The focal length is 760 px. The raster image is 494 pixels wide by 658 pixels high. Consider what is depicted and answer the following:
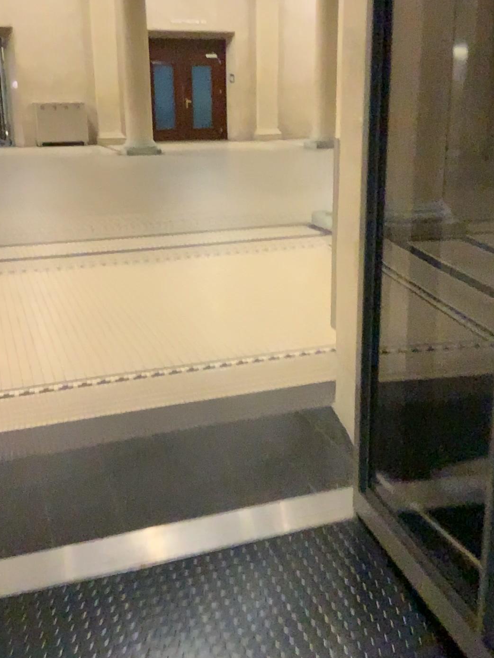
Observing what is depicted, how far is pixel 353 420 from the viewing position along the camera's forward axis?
8.35ft

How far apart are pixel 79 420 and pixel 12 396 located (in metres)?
0.39

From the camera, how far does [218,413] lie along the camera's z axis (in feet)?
9.98

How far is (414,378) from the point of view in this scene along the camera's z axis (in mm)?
2014

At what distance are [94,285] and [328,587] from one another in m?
3.40

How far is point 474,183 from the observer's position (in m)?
1.73

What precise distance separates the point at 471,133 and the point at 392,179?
10.0 inches

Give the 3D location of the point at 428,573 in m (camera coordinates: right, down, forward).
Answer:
(0.44, 0.59, 1.85)

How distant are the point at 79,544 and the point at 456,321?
46.2 inches

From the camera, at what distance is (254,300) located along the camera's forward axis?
15.0 feet

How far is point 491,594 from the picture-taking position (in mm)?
1543

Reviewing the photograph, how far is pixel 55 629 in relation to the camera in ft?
5.91

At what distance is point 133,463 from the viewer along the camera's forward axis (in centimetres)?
259

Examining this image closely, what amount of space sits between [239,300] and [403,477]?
101 inches

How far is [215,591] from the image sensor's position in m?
1.95

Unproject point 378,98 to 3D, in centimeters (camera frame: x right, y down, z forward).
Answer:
(34, -59, 190)

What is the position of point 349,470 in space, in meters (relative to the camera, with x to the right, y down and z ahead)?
(0.34, 0.46, 2.50)

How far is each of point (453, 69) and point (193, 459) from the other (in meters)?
1.51
